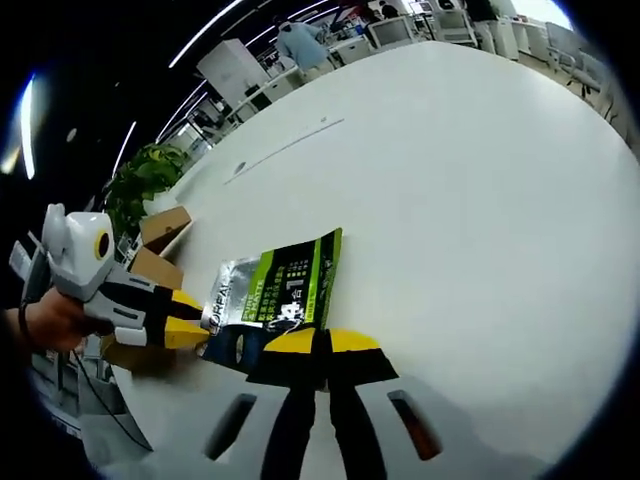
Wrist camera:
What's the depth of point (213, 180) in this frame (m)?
I'd say 0.510 m.

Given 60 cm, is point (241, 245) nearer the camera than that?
yes

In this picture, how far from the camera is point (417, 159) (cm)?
Point (417, 159) sits about 17.5 cm away.

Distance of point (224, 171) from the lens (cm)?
Roughly 49.2 cm.

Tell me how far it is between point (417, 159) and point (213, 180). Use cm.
I'd say 51.7 cm.

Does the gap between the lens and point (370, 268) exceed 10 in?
no

